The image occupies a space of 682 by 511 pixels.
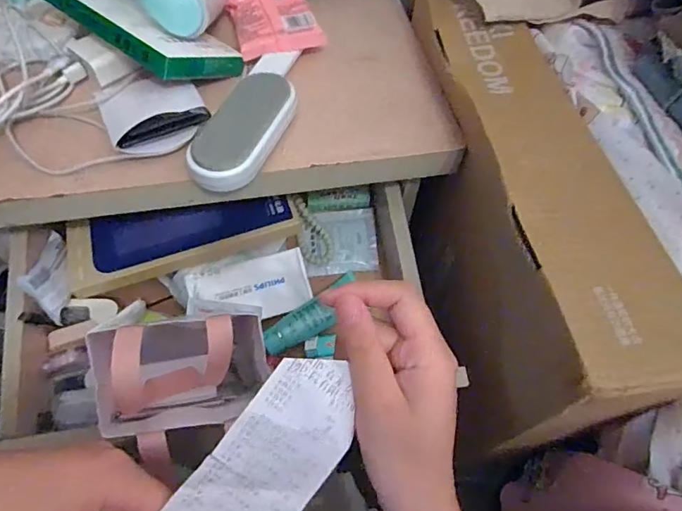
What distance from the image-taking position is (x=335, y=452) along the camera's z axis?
0.791 feet

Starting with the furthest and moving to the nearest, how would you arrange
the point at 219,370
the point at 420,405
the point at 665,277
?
the point at 219,370
the point at 665,277
the point at 420,405

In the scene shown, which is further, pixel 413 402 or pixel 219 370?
pixel 219 370

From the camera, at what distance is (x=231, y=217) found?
1.591 ft

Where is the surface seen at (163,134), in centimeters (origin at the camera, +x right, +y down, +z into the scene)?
(-13.8, -9.4, 35.6)

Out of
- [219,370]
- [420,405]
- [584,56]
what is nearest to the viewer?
[420,405]

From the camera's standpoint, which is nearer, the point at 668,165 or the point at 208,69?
the point at 668,165

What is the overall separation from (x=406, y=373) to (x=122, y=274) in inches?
12.69

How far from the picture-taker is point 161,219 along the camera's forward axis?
479 mm

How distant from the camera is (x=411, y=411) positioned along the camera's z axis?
0.23 metres

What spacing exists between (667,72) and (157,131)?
389 mm

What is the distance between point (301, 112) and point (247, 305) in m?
0.21

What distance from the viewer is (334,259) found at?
20.38 inches

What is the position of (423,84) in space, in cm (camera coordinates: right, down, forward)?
(7.7, -16.0, 42.9)

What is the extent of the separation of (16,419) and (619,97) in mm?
558

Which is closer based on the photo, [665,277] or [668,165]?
[665,277]

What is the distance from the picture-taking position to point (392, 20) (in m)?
0.49

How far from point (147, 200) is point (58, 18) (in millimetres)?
227

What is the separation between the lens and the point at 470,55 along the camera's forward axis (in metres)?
0.39

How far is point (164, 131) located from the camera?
35.4 cm

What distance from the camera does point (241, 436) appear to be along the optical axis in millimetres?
230

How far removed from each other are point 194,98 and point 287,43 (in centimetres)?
10.5

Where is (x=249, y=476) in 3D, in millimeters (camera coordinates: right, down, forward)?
(-45, 109, 234)
